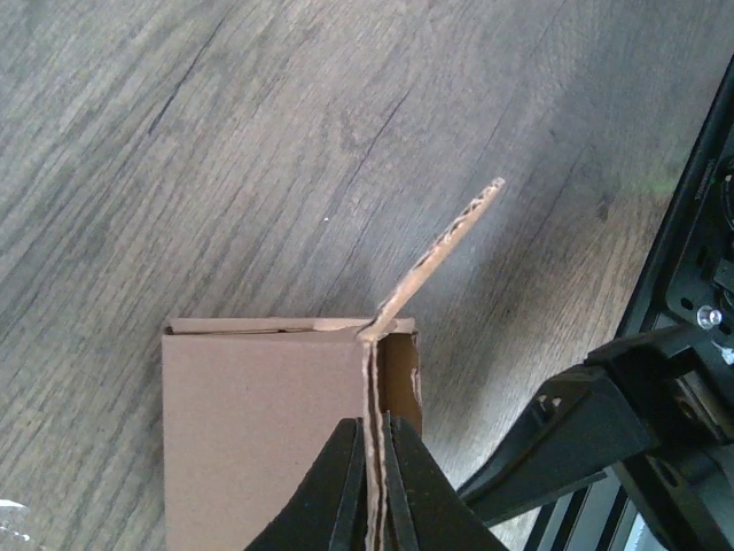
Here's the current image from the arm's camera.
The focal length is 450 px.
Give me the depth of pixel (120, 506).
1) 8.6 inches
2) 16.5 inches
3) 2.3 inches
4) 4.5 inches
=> 1
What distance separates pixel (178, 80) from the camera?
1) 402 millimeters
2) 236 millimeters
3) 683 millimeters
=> 2
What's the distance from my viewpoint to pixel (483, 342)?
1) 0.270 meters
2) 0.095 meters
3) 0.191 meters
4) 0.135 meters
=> 1
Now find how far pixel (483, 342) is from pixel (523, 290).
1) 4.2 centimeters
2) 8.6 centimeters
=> 1
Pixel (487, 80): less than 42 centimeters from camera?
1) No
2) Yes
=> 2
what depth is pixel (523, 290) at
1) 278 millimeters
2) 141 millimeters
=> 1
